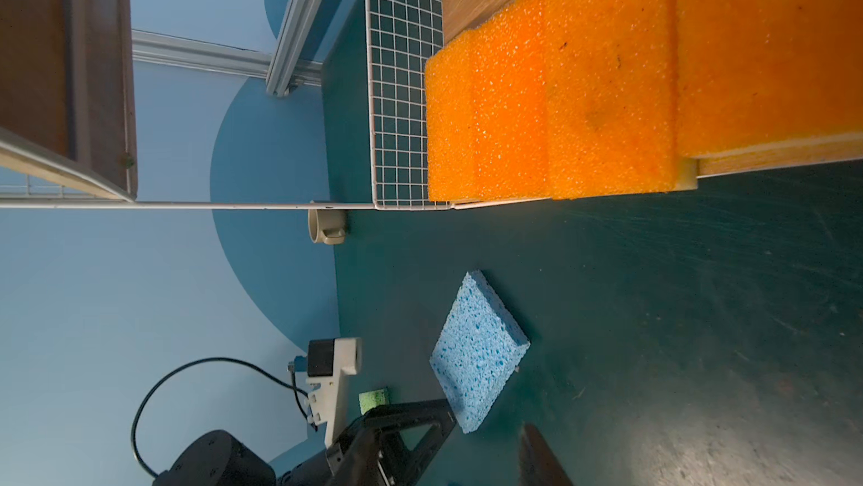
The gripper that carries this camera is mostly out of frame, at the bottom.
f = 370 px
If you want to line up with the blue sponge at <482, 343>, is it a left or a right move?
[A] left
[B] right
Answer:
B
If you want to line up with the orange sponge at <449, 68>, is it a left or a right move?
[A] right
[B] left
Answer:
A
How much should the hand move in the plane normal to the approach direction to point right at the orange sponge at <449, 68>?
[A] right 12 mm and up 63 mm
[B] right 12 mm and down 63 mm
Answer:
A
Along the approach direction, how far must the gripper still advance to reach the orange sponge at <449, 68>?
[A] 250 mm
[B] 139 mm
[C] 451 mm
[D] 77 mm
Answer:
A
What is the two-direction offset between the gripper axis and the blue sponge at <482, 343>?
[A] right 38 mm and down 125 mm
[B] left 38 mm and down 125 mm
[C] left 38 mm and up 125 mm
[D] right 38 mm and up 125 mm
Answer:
A
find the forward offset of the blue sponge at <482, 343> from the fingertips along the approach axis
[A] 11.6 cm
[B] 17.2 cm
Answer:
B
